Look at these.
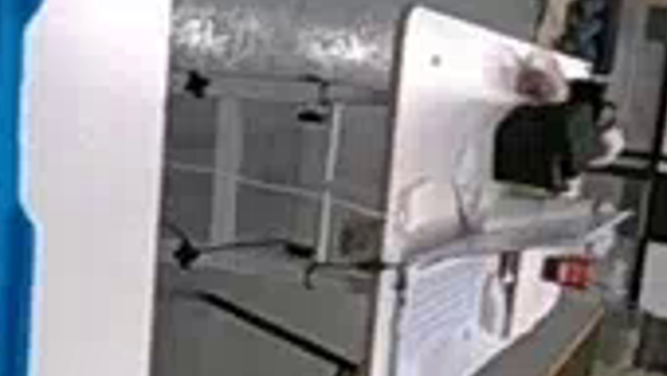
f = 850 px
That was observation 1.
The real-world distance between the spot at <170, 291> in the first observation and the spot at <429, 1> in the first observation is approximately 1.72 m.
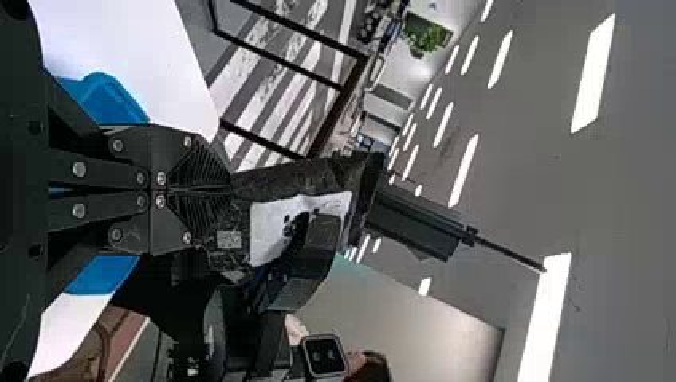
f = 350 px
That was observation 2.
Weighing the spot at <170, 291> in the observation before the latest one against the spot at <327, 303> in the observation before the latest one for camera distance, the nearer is the spot at <170, 291> in the observation before the latest one.
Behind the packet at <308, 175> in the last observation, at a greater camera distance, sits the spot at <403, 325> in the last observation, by 2.13 m.
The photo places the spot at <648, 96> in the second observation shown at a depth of 2.35 m.
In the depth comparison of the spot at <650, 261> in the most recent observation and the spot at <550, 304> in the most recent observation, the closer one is the spot at <650, 261> in the most recent observation.
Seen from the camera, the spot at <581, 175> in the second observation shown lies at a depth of 2.62 m.
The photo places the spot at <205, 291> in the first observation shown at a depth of 2.03 m.
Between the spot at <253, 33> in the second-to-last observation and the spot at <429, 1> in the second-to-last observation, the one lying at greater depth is the spot at <429, 1> in the second-to-last observation.
